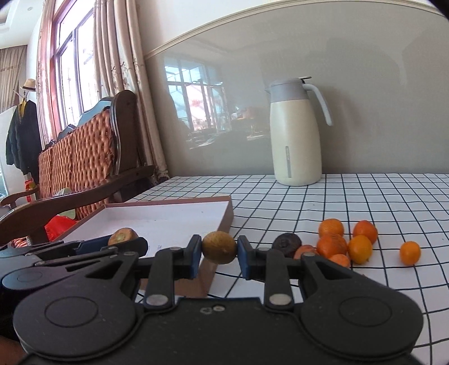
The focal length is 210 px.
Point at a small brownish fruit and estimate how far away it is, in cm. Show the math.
Location: (219, 246)
Edge pixels: (219, 231), (219, 264)
Apparent size = 264 − 231 = 33 px
Actual size ≈ 2.1 cm
Distance from the camera = focal length × actual size / apparent size = 210 × 2.1 / 33 = 13.4 cm
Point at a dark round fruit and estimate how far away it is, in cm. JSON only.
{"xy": [287, 243], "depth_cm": 25.3}
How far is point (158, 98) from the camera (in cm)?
78.8
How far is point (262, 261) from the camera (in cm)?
9.5
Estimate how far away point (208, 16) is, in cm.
57.4
